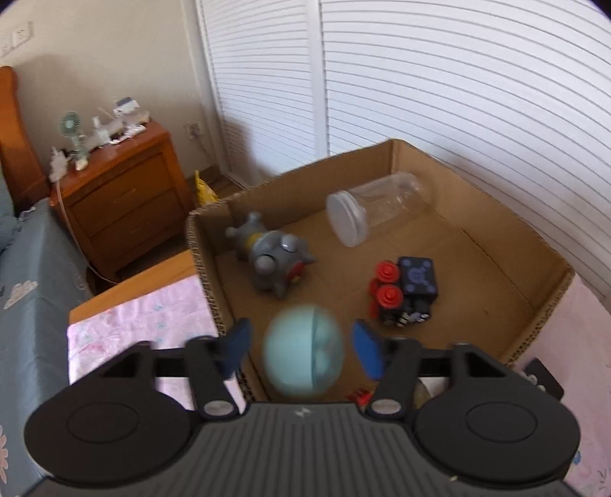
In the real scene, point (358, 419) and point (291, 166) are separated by 996 millimetres, point to point.
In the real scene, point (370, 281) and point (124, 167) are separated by 882 millimetres, point to point.
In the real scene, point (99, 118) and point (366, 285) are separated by 1265 millimetres, point to point.
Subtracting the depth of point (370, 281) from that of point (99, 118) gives 621 millimetres.
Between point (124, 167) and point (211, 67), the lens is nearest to point (124, 167).
